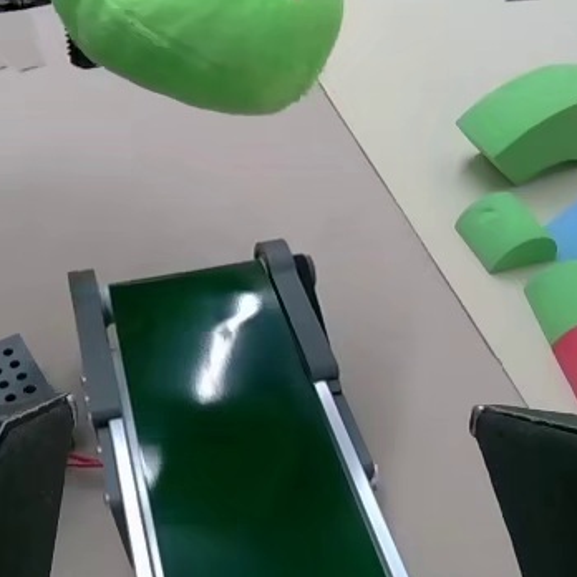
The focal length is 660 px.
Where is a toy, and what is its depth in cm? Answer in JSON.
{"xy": [221, 48], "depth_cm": 18.2}
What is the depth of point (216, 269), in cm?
32.5
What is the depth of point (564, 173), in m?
0.47
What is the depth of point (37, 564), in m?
0.08
